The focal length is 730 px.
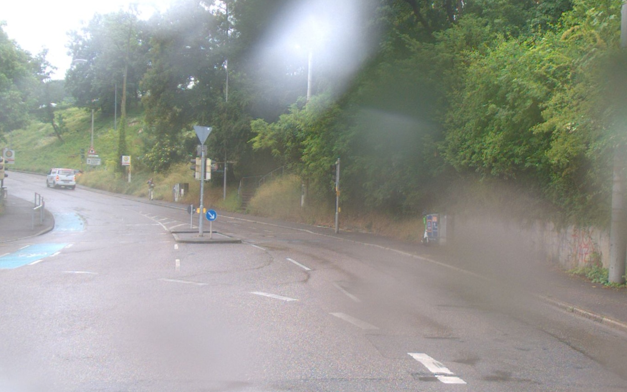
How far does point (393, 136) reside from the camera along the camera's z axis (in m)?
25.6

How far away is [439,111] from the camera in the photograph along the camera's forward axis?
24.3 m

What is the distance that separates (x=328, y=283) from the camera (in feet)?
51.8

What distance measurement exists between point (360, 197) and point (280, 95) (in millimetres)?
19685

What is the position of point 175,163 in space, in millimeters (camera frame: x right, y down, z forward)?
(-12776, -2857, 68285)

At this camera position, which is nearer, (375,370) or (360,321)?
(375,370)

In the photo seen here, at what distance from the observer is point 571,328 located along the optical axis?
10.3 m

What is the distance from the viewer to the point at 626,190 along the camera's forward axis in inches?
594

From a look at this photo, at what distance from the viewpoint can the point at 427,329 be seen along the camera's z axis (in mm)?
9974

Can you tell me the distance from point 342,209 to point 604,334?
2396cm

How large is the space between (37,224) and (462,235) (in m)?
20.3

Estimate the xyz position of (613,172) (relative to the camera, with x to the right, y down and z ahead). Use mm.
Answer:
(6539, -488, 15900)

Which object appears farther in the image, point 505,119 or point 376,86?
point 376,86

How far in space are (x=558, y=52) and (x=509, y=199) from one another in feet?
19.0

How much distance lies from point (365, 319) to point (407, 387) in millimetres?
3962

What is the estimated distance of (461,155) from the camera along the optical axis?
2193 cm

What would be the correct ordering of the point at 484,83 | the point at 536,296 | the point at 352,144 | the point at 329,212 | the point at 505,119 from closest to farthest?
1. the point at 536,296
2. the point at 505,119
3. the point at 484,83
4. the point at 352,144
5. the point at 329,212

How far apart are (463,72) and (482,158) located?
5.52 m

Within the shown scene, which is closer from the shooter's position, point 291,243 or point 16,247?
point 16,247

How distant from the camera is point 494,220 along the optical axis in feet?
75.7

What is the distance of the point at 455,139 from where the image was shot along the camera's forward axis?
22080 mm

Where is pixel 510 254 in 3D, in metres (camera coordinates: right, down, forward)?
(5.78, 1.64, 21.30)

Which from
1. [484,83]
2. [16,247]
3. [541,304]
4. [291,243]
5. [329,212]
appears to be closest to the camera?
[541,304]
